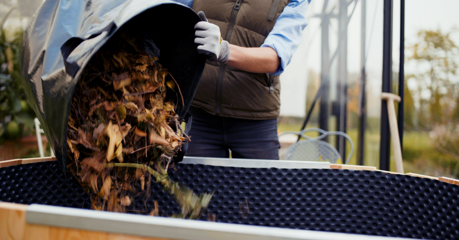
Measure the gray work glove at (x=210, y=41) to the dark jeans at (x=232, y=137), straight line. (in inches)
~20.1 inches
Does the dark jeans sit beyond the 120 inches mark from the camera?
no
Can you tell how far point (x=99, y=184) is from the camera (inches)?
~30.9 inches
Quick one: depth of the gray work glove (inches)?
~33.8 inches
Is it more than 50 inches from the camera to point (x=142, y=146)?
no
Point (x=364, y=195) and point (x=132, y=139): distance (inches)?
~25.4 inches
